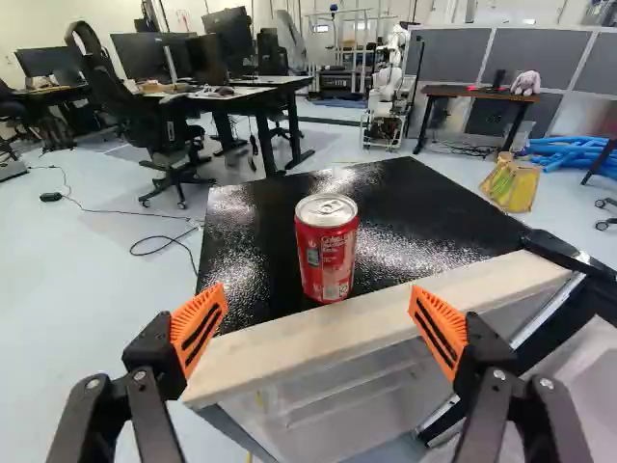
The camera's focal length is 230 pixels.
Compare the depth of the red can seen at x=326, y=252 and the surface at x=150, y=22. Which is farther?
surface at x=150, y=22
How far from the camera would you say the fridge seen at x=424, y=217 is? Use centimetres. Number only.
36
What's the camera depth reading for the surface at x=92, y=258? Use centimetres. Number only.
147
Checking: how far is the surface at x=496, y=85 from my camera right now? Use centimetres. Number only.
245
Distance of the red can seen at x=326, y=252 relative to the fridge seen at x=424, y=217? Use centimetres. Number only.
24
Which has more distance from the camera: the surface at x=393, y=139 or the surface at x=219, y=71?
surface at x=393, y=139
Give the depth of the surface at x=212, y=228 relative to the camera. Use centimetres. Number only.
36
